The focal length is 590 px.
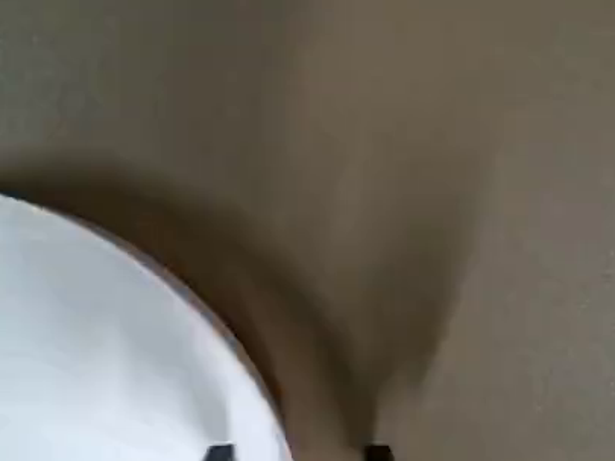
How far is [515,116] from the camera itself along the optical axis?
0.430 ft

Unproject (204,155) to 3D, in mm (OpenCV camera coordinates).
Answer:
(-25, -18, 148)

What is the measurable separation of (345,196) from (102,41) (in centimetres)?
6.9

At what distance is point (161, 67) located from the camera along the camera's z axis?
14.4 centimetres

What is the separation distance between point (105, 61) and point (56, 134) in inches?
0.93

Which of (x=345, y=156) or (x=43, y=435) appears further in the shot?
(x=43, y=435)

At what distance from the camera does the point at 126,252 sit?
0.467ft

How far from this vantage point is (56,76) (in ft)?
0.492

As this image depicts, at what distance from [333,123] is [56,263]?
3.20 inches

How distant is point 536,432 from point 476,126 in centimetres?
8.2

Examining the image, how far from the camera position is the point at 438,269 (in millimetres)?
144

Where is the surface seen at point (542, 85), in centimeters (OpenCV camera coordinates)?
(5.2, -3.2, 12.8)

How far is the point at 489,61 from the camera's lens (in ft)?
0.424

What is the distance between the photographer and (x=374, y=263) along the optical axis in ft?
0.481

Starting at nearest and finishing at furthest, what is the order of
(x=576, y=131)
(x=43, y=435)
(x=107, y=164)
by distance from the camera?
1. (x=576, y=131)
2. (x=107, y=164)
3. (x=43, y=435)

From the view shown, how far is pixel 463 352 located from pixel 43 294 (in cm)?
11.3

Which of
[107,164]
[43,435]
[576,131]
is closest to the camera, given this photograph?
[576,131]

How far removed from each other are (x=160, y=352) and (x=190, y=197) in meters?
0.043

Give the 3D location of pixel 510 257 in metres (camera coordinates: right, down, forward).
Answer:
(0.049, 0.006, 0.139)

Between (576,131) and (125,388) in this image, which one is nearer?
(576,131)

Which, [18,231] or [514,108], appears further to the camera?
[18,231]

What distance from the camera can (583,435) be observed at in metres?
0.148

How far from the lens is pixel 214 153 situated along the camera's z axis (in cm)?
14.7
